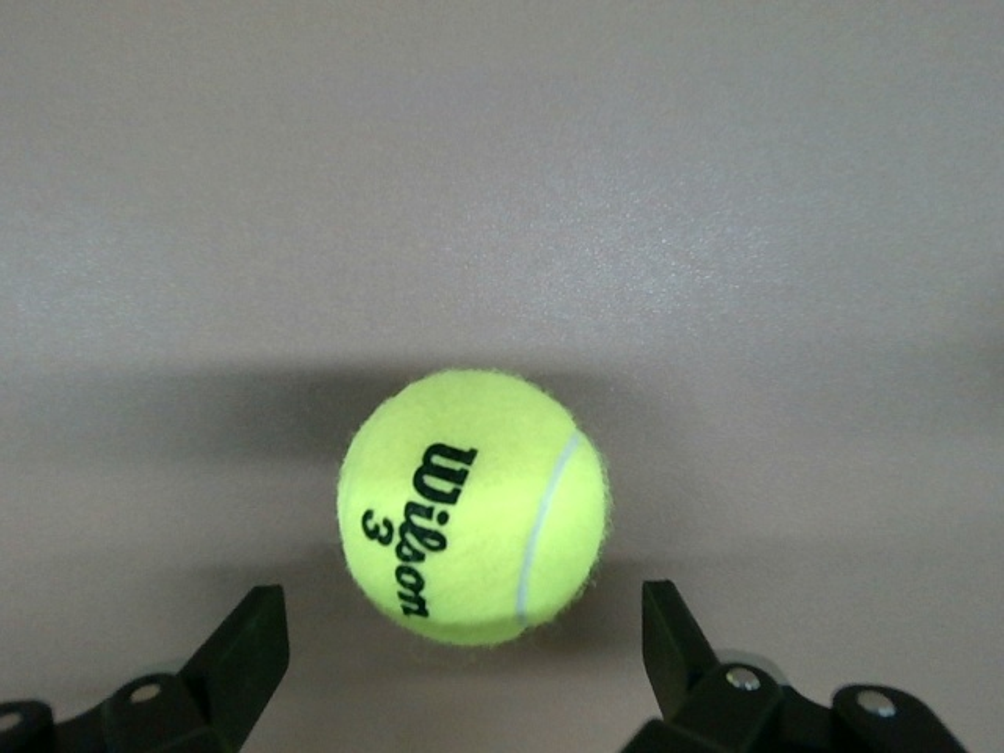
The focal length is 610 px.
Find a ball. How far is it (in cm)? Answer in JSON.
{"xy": [476, 501], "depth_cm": 12.8}
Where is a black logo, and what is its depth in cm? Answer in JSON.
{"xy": [436, 482], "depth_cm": 13.0}
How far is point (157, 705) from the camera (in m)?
0.10
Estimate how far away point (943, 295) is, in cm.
17.9
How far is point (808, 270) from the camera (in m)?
0.18
